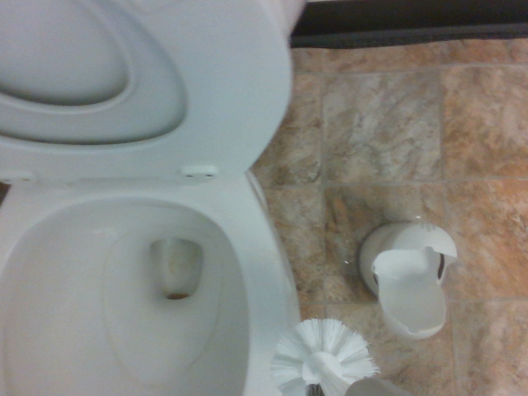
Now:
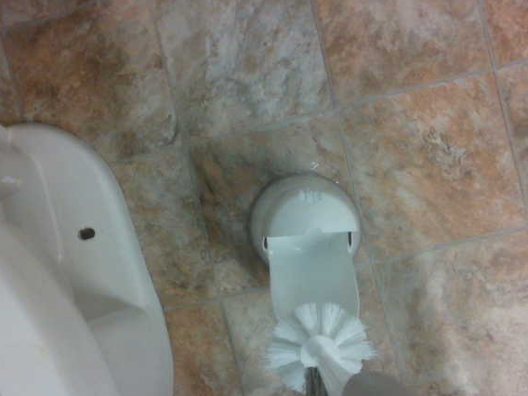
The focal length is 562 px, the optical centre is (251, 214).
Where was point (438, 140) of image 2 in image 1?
[518, 219]
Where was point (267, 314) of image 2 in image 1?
[360, 323]
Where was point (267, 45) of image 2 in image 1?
[400, 126]
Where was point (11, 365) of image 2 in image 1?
[253, 263]
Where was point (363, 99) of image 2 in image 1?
[465, 178]
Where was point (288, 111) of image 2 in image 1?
[406, 175]
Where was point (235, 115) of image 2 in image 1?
[365, 171]
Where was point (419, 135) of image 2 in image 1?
[504, 212]
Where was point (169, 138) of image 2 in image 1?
[312, 178]
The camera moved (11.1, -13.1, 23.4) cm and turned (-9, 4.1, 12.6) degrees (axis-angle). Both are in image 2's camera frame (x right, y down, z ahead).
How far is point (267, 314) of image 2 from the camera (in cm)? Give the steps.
Match in image 1: (360, 323)
Lens distortion: small
Corrected for the turn = (360, 323) rotated by (9, -4.1, -12.6) degrees = (329, 212)
Disparity in y = 212 − 314 = -102 px
Pixels from centre = 212 − 214 = -2 px
Depth = (focal length × move down − pixels from centre × move ahead) / disparity = (562 × (-13.1) − (-2) × 23.4) / (-102) = (-7362.2 − (-46.8)) / (-102) = -7315.4 / (-102) = 71.7 cm
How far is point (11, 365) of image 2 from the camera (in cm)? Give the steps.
Match in image 1: (253, 263)
Lens distortion: small
Corrected for the turn = (253, 263) rotated by (9, -4.1, -12.6) degrees = (214, 178)
Disparity in x = 214 − 11 = 203 px
Pixels from centre = 214 − 251 = -37 px
Depth = (focal length × move right − pixels from centre × move ahead) / disparity = (562 × 11.1 − (-37) × 23.4) / 203 = (6238.2 − (-865.8)) / 203 = 7104 / 203 = 35.0 cm
